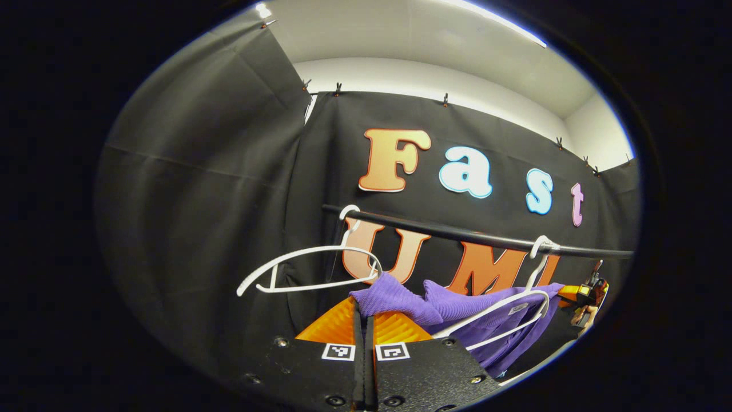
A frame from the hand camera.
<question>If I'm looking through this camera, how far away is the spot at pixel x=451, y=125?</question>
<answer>Somewhere near 654 mm.</answer>
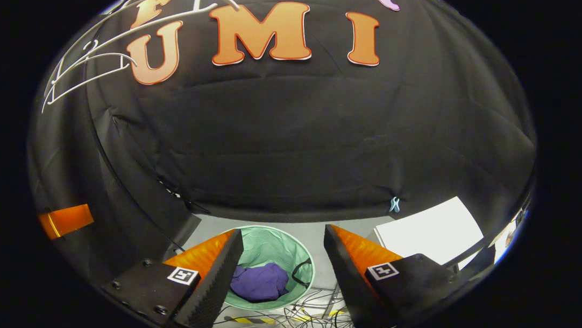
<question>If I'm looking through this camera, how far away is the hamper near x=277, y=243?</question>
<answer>Somewhere near 574 mm.</answer>
